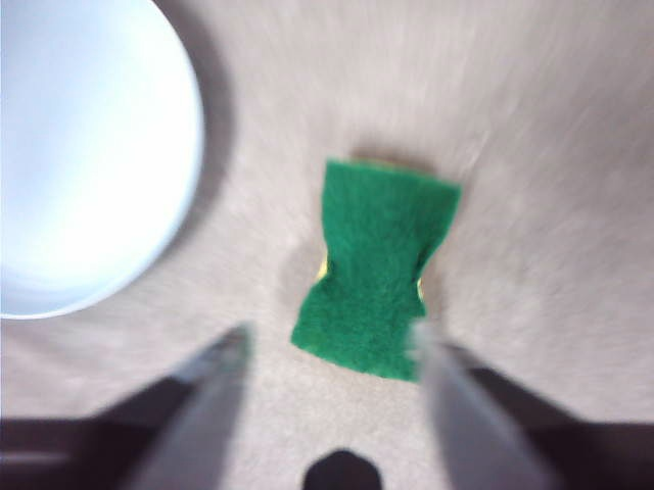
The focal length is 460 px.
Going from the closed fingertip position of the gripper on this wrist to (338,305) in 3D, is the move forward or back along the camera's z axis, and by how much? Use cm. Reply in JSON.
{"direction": "forward", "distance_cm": 9.3}

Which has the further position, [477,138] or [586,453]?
[477,138]

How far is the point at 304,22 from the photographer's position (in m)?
0.260

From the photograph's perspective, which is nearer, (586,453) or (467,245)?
(586,453)

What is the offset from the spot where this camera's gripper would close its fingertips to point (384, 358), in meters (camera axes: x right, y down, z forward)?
(0.024, 0.030, 0.088)

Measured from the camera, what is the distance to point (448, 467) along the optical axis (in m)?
0.107

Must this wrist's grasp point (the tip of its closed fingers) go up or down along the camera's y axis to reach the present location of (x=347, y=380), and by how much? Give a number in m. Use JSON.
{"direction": "down", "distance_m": 0.050}

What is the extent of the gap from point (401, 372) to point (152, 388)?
0.152 metres

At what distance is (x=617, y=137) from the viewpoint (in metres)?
0.243

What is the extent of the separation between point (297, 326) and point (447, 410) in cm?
13.3

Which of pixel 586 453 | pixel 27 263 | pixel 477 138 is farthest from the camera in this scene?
pixel 27 263

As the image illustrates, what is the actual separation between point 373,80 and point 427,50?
33 mm

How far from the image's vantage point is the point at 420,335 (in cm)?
13.5

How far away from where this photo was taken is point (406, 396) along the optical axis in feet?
0.833

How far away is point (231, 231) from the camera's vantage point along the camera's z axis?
0.265 metres

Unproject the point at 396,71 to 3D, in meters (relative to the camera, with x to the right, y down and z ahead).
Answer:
(0.034, -0.095, 0.255)

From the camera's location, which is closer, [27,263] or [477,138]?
[477,138]

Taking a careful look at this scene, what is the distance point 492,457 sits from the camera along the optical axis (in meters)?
0.086

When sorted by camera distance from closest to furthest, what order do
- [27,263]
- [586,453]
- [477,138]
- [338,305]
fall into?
[586,453] → [338,305] → [477,138] → [27,263]

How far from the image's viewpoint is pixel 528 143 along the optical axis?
9.76 inches

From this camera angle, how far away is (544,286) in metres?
0.246

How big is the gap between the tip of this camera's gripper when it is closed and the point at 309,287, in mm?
127

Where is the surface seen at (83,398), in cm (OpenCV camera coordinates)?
(-14.9, 9.2, 27.3)

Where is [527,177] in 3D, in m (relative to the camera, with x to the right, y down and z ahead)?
(0.103, -0.036, 0.248)

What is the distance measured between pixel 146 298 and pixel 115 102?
11.4 cm

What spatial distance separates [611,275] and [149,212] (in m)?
0.253

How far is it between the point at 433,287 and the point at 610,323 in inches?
3.64
